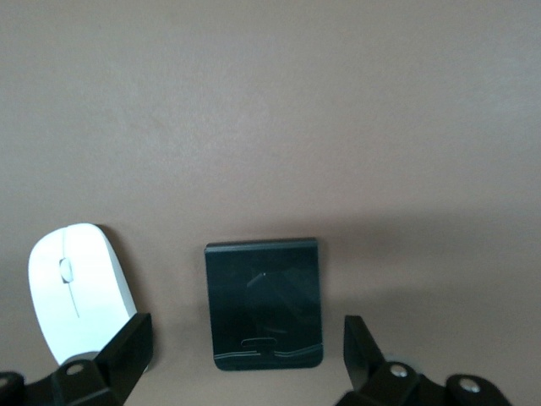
If the image is turned a quarter turn clockwise, does the phone near [264, 304] end up lower or higher than the mouse near [80, 292]?
[A] lower
[B] higher
-> [A]
To push the phone near [264, 304] toward the mouse near [80, 292], which side of the phone near [264, 304] does my hand go on, left or right, from the camera's view?
[A] right
[B] left
-> [A]
